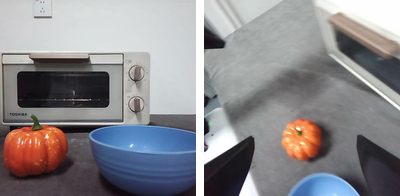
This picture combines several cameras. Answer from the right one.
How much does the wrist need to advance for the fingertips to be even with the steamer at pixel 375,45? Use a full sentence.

The forward distance from the fingertips along the approach axis to the steamer at pixel 375,45 is 0.160 m.

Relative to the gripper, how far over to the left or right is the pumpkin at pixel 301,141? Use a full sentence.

To be in line with the pumpkin at pixel 301,141, the fingertips should slide 0.008 m left.

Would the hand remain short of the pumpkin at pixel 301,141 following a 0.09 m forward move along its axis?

Yes

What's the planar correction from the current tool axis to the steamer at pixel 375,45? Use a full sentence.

Relative to where the gripper currently aims, the steamer at pixel 375,45 lies 0.097 m right and 0.047 m up.

